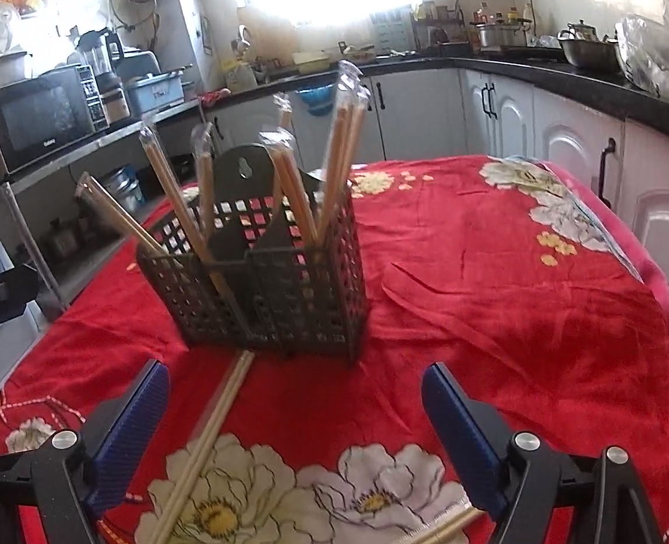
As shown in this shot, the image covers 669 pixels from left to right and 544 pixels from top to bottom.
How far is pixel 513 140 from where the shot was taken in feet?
3.076

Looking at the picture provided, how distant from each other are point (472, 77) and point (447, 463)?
143.1 centimetres

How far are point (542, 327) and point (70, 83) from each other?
132.2cm

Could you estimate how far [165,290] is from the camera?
0.289m

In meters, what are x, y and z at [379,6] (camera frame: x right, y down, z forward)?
(0.306, -1.536, 1.661)

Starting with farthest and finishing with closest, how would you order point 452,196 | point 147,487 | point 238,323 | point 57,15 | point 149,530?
1. point 57,15
2. point 452,196
3. point 238,323
4. point 147,487
5. point 149,530

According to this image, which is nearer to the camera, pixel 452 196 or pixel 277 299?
pixel 277 299

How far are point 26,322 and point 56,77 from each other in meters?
0.756

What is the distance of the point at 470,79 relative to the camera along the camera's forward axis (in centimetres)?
124.5

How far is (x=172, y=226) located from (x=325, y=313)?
0.562ft

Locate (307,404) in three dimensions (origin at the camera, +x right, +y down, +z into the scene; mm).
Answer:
(-18, 95, 246)

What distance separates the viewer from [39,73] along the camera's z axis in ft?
3.046

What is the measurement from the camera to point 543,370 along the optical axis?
22.1 centimetres

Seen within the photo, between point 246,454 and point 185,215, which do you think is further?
point 185,215

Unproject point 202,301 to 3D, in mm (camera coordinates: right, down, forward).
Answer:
(-110, 25, 285)

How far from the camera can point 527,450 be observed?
0.222 feet

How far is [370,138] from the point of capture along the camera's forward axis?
160.1cm

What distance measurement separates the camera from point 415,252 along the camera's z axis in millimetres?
371

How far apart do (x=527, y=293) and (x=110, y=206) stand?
35.8 centimetres

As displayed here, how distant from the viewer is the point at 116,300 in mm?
412

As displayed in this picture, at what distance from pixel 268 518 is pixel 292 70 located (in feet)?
6.947

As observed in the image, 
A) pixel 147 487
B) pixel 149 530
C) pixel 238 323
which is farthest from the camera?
pixel 238 323
